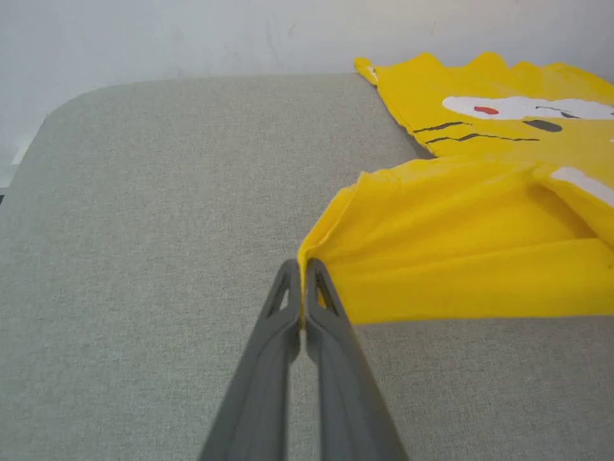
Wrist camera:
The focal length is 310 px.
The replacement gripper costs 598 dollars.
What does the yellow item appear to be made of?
It appears to be made of soft fabric.
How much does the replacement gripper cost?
598 dollars
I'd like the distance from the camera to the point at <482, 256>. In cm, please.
14.2 cm
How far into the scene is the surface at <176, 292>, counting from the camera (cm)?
24.2 cm
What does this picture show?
A gripper is pinching the edge of a piece of yellow cloth above a grey surface, with more yellow fabric bearing white, red and black markings behind it.
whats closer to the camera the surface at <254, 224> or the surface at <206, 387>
the surface at <206, 387>
